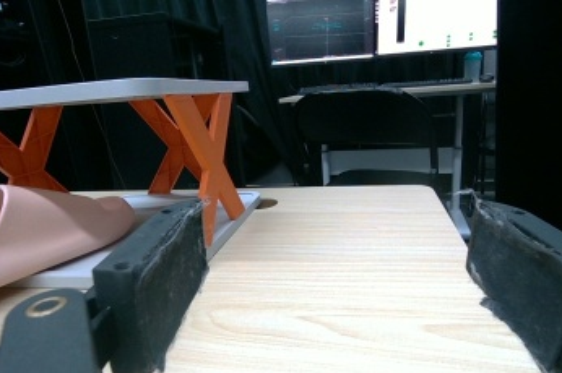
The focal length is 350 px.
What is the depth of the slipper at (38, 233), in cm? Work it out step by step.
Real span ~ 7.5 cm
Edges: (20, 187), (51, 265)
Span in the image = sqrt((51 - 20)**2 + (265 - 187)**2) = 84 px
Depth = focal length * real span / span in the image = 350 * 7.5 / 84 = 31.2 cm
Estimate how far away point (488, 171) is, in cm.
204.8
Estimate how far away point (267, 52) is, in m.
2.048
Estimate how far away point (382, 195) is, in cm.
51.5
